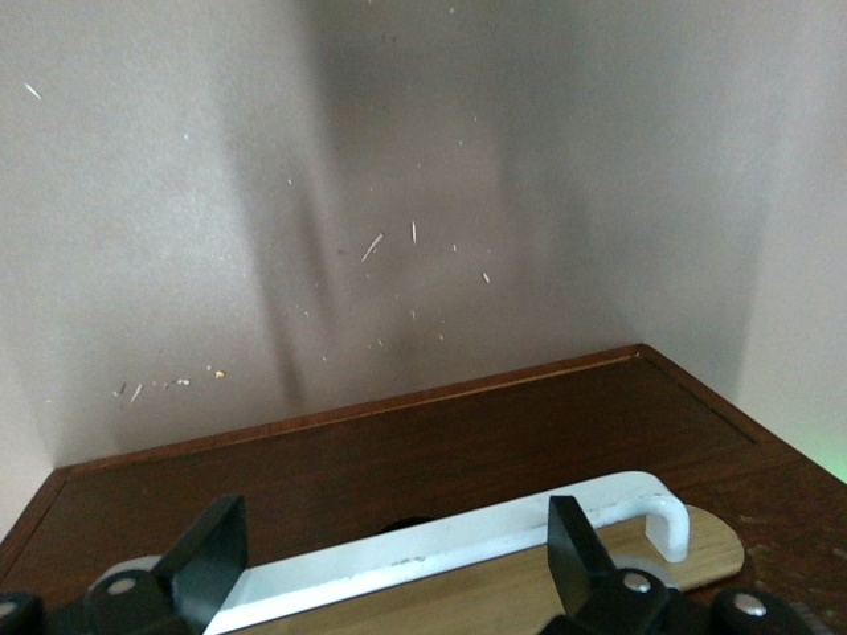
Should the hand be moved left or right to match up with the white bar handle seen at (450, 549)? right
